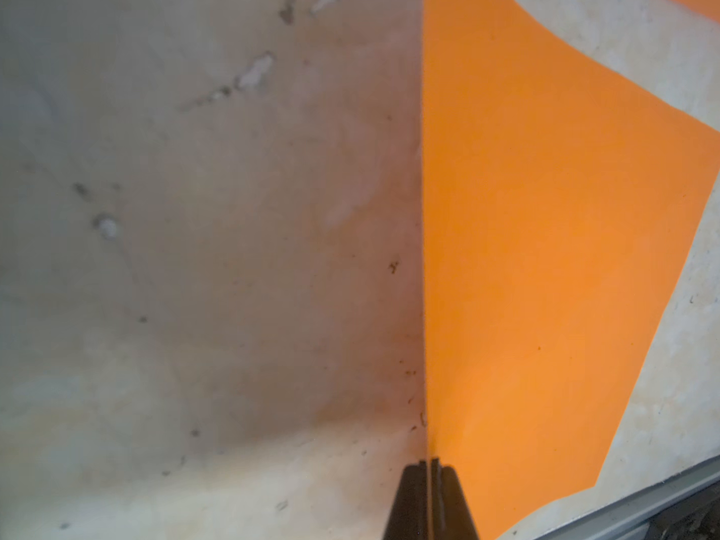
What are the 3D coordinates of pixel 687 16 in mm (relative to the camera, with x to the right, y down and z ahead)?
(111, -81, 101)

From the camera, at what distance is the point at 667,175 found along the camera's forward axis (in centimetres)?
11.9

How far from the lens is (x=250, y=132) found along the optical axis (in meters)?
0.08

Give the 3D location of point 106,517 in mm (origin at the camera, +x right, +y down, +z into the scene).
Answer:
(-62, 58, 95)

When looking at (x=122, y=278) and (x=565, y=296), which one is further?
(x=565, y=296)

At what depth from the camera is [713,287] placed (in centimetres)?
15.8

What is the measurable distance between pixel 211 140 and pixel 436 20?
0.189 ft

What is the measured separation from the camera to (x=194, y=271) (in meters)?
0.08

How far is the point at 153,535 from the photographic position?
0.10 metres

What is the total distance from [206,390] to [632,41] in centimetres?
15.8

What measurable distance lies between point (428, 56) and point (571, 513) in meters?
0.24

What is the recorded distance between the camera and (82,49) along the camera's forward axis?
0.07m

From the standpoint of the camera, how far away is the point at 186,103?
74mm

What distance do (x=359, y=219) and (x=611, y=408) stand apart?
0.17 metres

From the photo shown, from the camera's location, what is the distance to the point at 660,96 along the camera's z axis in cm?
10.6

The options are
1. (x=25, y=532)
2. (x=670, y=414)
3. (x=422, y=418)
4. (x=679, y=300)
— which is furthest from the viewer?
(x=670, y=414)

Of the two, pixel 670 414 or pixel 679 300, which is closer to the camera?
pixel 679 300

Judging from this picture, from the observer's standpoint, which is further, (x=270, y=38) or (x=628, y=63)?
(x=628, y=63)

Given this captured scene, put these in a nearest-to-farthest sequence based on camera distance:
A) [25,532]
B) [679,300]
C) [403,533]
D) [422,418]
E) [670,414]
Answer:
[403,533] < [25,532] < [422,418] < [679,300] < [670,414]

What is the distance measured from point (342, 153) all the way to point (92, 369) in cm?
7.1

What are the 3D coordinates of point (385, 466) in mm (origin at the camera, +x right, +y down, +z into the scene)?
(10, 66, 120)

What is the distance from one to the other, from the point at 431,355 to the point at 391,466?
4.2 centimetres

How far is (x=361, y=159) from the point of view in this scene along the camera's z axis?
0.09 m
